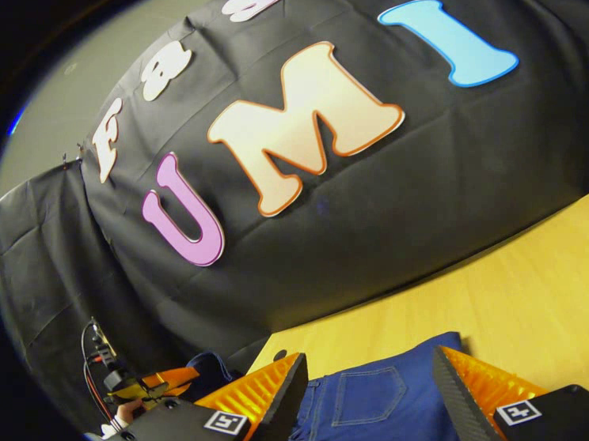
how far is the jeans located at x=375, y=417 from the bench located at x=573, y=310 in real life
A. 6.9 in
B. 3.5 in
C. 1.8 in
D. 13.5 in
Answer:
D
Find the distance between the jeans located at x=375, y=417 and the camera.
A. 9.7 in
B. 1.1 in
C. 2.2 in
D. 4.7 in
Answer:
A
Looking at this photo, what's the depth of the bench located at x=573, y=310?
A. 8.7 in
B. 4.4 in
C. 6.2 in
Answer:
C
